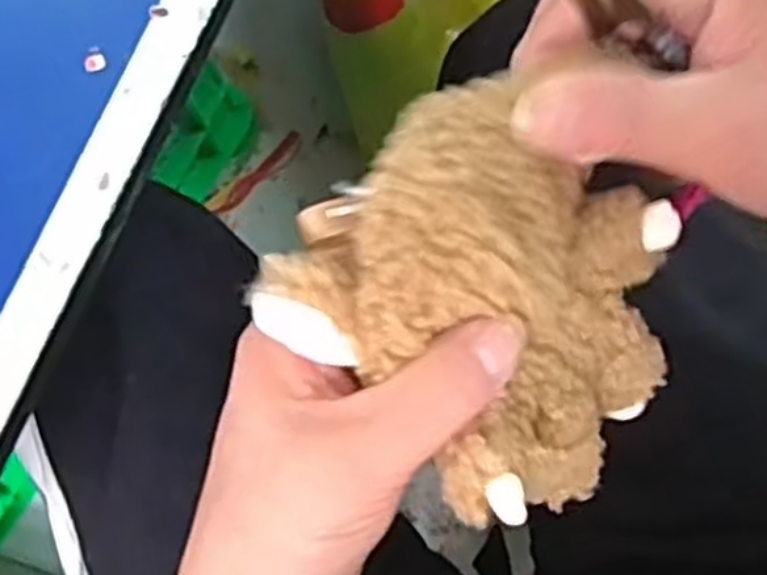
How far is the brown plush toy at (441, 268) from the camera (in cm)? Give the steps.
Edge pixels: (375, 159), (640, 413)
Physical size ≈ 10.6 cm
Apparent size = √((640 - 375)² + (413 - 159)²) = 367 px
Focal length ≈ 980 px
Distance from the camera = focal length · physical size / apparent size = 980 · 10.6 / 367 = 28.3 cm
